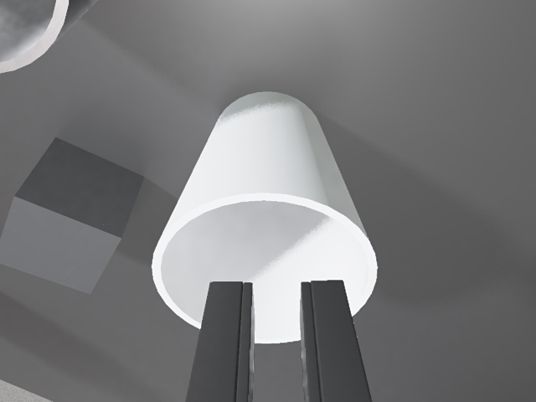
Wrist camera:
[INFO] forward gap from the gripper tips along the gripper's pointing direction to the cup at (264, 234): 0.097 meters
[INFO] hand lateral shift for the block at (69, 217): 0.094 meters left
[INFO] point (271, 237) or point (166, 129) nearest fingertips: Point (271, 237)
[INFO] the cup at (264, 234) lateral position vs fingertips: 0.005 meters left
